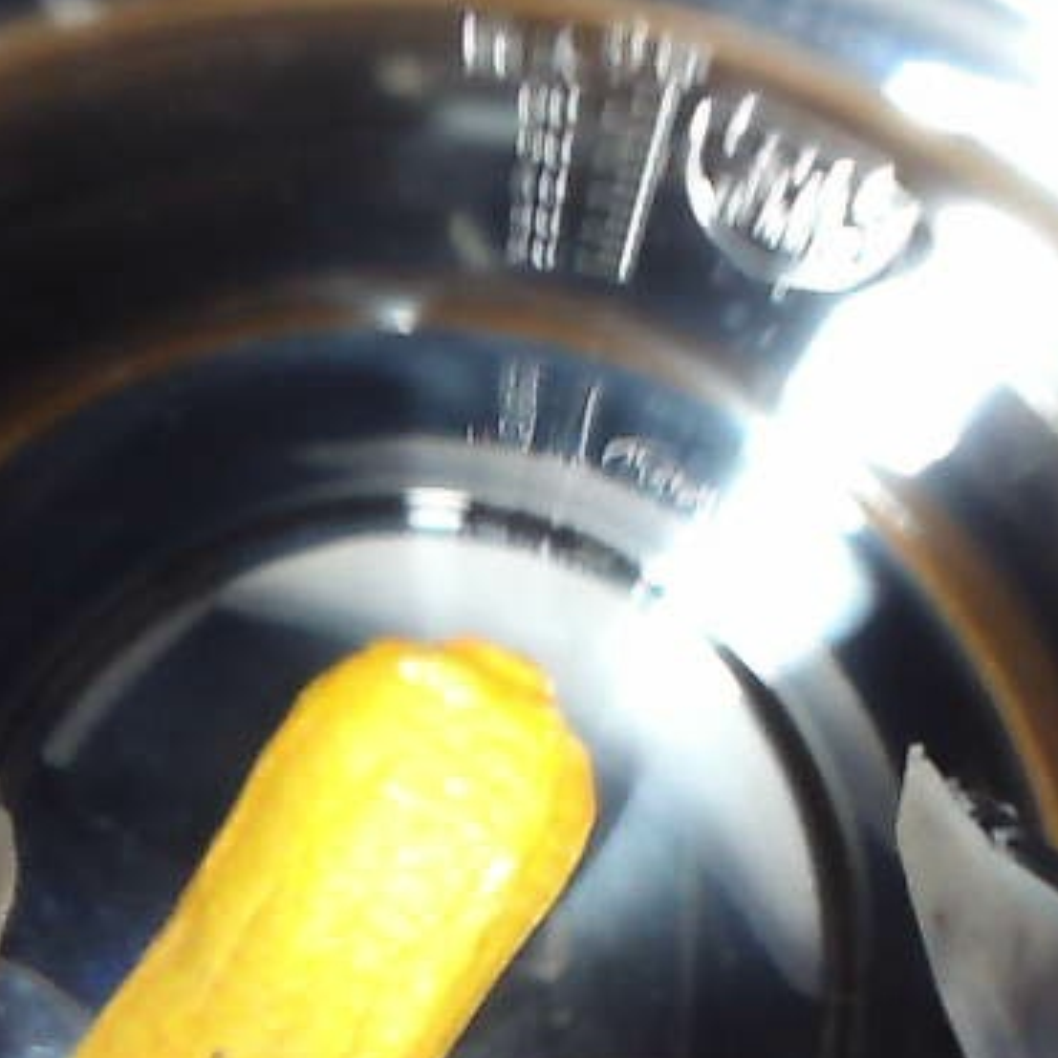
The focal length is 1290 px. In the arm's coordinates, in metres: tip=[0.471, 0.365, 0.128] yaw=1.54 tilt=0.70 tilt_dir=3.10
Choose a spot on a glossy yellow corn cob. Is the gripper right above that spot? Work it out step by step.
Glossy yellow corn cob: pixel (316, 984)
Spot straight below the gripper: (463, 833)
Gap right in the image ≈ -0.016 m
Gap up in the image ≈ -0.017 m
Image right, in the arm's axes = (cos(yaw), sin(yaw)) = (cos(1.54), sin(1.54)) = (0.031, 1.000)
Image up, in the arm's axes = (-sin(yaw), cos(yaw)) = (-1.000, 0.031)
Move = gap right × image right + gap up × image up = -0.016 × (0.031, 1.000) + (-0.017) × (-1.000, 0.031) = (0.017, -0.017) m
Goal = tip + move = (0.471, 0.365) + (0.017, -0.017) = (0.488, 0.348) m
Length of the move = √(0.017² + (-0.017)²) = 0.024 m
Lined up (within 0.02 m)? 0.024 ≥ 0.02, so no
